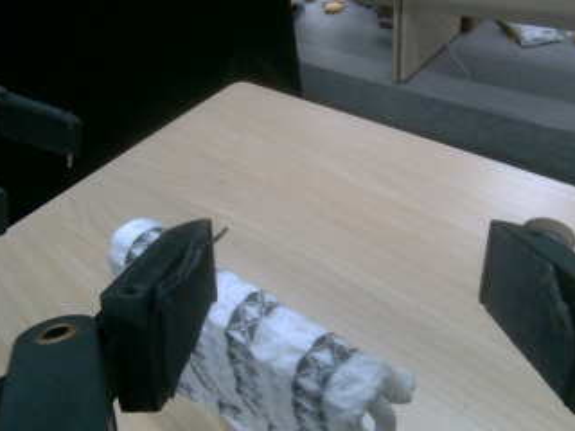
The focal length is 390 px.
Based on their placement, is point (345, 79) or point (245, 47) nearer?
point (245, 47)

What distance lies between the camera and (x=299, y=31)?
2282 mm

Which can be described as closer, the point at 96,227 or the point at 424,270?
the point at 424,270

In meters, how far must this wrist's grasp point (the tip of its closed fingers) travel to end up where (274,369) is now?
0.059

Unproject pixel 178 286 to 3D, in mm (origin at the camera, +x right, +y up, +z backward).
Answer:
(-21, -14, -76)

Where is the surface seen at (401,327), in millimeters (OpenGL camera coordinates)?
(100, -98, -336)

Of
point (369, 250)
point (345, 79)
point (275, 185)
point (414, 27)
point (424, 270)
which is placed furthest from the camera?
point (345, 79)

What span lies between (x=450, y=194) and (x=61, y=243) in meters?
0.462

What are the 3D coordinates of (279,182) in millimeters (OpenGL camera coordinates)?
(-9, 42, -494)

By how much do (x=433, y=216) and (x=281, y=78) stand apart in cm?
123.1

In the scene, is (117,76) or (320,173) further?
(117,76)

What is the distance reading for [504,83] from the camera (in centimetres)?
161.8

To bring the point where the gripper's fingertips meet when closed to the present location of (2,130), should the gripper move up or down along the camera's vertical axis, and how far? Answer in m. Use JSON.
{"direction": "up", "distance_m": 0.053}

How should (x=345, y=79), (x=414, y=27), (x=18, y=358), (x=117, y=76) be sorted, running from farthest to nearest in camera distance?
(x=345, y=79)
(x=414, y=27)
(x=117, y=76)
(x=18, y=358)

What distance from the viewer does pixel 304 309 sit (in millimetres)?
366

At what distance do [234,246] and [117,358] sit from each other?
1.207ft

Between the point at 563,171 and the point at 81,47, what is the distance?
1497 millimetres

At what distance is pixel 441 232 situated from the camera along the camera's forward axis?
1.303 ft

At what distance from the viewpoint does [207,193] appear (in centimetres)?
50.4

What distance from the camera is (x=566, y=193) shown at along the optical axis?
40.3cm

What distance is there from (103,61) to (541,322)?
1.245 meters

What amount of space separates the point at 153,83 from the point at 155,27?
0.533 ft

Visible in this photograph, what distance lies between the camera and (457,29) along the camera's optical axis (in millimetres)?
1885

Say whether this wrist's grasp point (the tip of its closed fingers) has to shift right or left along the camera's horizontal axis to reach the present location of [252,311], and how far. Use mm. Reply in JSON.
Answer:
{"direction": "left", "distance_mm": 29}

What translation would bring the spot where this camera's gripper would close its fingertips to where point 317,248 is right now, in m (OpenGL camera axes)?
(0.016, -0.029, -0.301)

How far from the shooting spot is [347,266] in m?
0.390

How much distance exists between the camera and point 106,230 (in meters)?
0.488
